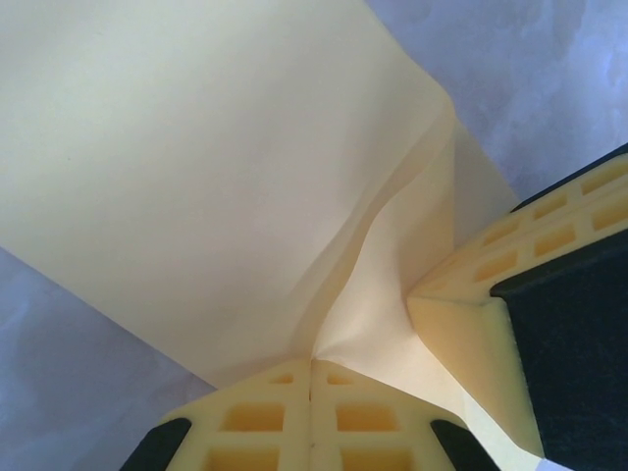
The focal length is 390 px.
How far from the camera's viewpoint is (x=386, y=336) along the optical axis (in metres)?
0.103

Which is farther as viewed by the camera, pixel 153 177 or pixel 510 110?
pixel 510 110

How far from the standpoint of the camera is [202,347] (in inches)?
3.32

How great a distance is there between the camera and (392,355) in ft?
0.343

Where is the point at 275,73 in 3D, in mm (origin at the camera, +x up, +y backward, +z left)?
(38, -88, 7)

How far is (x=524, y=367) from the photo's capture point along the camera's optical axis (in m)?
0.067

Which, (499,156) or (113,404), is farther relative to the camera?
(499,156)

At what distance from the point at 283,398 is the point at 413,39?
0.094 meters

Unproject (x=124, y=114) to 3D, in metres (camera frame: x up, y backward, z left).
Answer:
(0.025, -0.076, 0.036)

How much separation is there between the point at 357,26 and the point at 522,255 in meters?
0.067

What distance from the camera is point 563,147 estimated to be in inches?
5.03

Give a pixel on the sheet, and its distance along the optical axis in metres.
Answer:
(216,176), 0.084 metres

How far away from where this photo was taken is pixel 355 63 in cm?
9.6

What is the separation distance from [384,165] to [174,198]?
0.174 feet

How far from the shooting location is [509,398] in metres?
0.073

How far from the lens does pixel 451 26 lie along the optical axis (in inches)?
4.21

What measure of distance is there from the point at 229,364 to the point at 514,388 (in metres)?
0.058

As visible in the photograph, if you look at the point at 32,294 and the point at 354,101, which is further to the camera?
the point at 354,101
